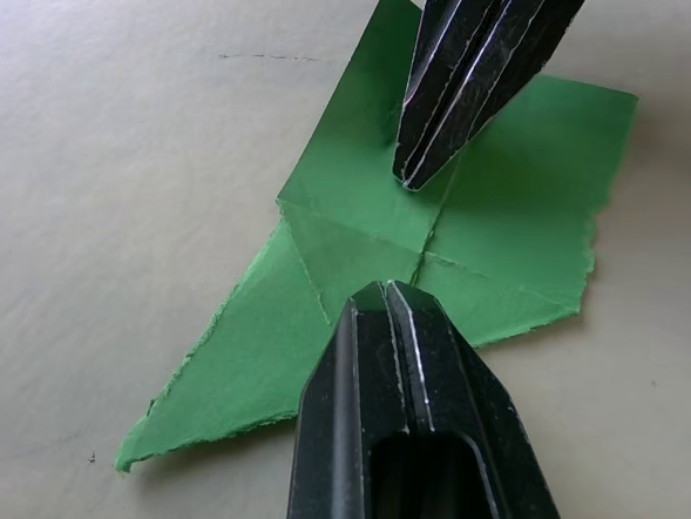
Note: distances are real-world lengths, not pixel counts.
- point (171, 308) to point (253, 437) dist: 3.4 cm.
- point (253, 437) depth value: 8.9 cm.
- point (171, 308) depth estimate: 10.2 cm.
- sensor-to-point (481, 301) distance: 10.6 cm.
